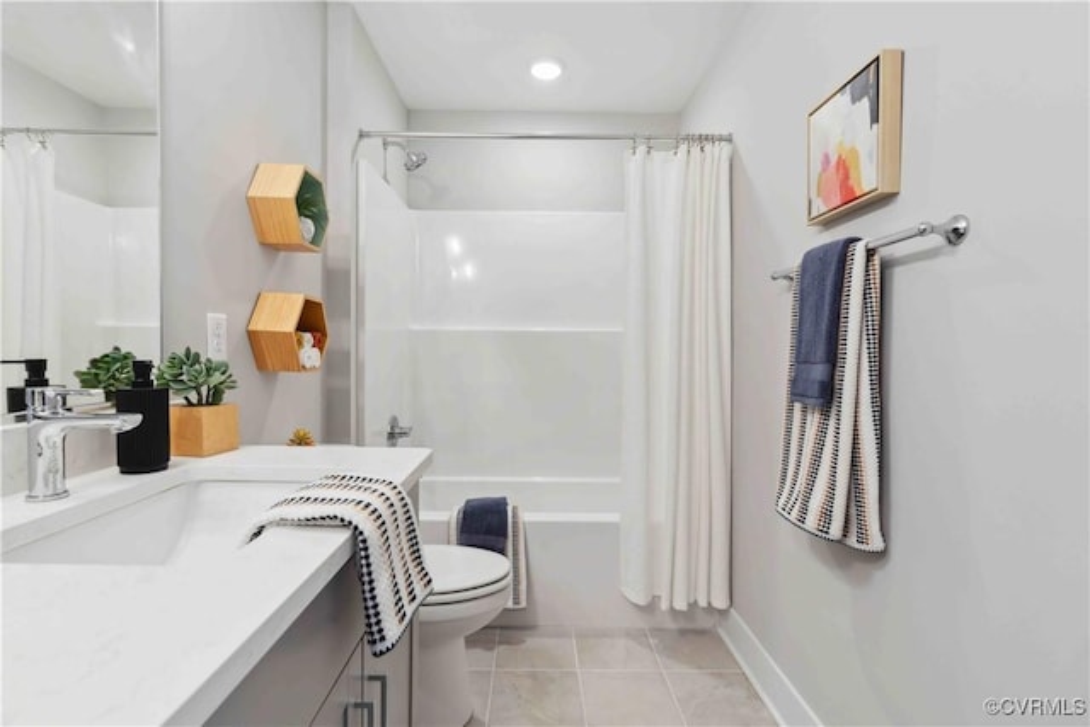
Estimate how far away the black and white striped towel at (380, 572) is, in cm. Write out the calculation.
Endpoints: (265, 511), (405, 633)
Real size ≈ 24.7 cm
Size in the image = √((405 − 265)² + (633 − 511)²) = 186 px
Focal length ≈ 590 px
Distance = focal length × real size ÷ size in the image = 590 × 24.7 ÷ 186 = 78.3 cm
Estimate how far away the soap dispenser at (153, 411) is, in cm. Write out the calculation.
Endpoints: (139, 360), (144, 474)
Real size ≈ 20.3 cm
Size in the image = √((144 − 139)² + (474 − 360)²) = 114 px
Distance = focal length × real size ÷ size in the image = 590 × 20.3 ÷ 114 = 105.1 cm
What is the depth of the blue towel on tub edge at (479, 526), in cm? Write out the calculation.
Endpoints: (504, 496), (504, 556)
Real size ≈ 23.5 cm
Size in the image = 556 − 496 = 60 px
Distance = focal length × real size ÷ size in the image = 590 × 23.5 ÷ 60 = 231.1 cm
